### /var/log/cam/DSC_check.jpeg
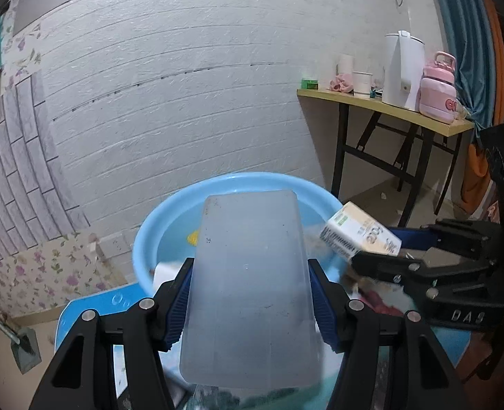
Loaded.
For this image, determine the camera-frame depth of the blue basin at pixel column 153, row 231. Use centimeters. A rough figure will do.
25 centimetres
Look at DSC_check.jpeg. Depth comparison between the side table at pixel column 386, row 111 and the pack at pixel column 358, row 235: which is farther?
The side table
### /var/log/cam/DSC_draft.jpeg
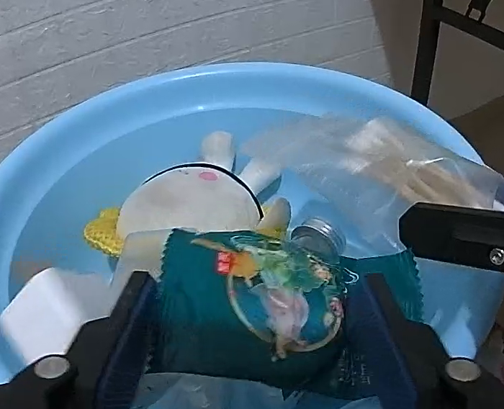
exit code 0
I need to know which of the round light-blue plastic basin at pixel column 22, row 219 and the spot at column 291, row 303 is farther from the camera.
The round light-blue plastic basin at pixel column 22, row 219
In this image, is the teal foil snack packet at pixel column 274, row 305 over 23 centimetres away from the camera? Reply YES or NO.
NO
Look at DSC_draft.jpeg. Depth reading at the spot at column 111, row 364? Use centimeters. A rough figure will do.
8 centimetres
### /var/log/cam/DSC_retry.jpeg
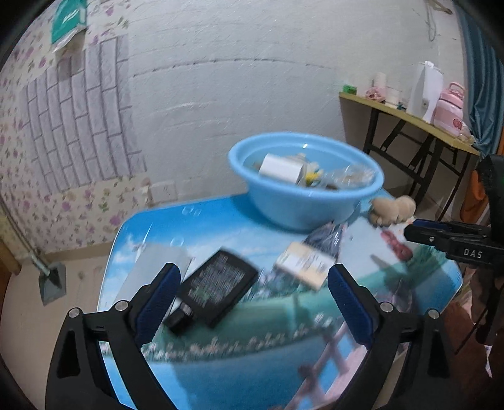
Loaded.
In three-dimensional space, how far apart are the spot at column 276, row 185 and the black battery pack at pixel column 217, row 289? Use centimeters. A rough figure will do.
13 centimetres
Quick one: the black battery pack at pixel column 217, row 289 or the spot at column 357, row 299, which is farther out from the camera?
The black battery pack at pixel column 217, row 289
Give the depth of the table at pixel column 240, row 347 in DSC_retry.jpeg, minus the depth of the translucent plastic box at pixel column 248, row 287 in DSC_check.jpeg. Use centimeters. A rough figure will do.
6 centimetres
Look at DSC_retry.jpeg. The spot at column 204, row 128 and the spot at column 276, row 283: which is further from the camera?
The spot at column 204, row 128
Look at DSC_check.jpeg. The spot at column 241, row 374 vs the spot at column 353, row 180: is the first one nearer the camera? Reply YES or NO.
YES
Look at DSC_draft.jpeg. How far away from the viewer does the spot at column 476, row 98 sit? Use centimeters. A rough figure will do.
122 centimetres
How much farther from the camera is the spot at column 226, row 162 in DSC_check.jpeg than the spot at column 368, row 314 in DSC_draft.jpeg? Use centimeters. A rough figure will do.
65 centimetres
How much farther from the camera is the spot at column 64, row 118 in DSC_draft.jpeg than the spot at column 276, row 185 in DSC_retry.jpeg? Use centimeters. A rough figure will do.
4 centimetres
